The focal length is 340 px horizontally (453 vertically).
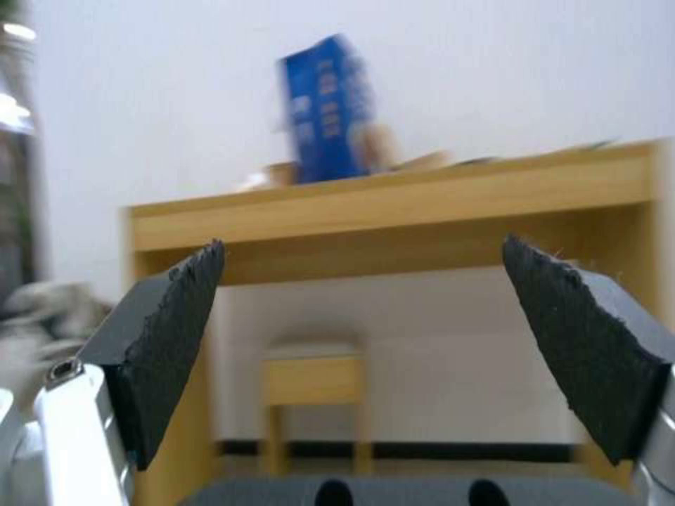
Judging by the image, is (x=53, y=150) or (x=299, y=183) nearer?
(x=299, y=183)

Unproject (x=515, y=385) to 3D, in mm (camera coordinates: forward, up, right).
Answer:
(1271, -366, 649)

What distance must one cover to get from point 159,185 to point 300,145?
83.6cm

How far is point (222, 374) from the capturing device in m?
1.469

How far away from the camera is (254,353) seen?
1446 millimetres

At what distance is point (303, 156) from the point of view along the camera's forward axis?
1.005 metres

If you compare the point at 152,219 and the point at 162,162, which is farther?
the point at 162,162

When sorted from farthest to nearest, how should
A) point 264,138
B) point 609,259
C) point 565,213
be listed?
point 264,138 → point 565,213 → point 609,259

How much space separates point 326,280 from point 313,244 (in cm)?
16.1

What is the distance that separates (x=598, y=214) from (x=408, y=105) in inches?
26.54

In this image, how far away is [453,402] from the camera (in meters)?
1.308

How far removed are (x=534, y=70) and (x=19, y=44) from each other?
2271mm

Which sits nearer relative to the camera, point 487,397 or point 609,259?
point 609,259

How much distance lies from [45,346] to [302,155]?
84.9 centimetres

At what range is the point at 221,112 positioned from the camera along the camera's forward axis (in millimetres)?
1446

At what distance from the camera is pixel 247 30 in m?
1.426

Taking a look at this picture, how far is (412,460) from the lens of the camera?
1301 mm

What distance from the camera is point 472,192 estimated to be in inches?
35.23

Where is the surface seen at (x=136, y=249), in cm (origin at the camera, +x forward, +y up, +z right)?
(101.1, 0.9, -60.3)

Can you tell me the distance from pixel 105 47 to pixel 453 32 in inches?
59.52

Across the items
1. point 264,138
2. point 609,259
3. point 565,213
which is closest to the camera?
point 609,259

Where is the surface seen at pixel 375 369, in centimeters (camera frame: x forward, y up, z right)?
(136.5, -34.4, 14.0)

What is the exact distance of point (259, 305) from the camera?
144.8cm
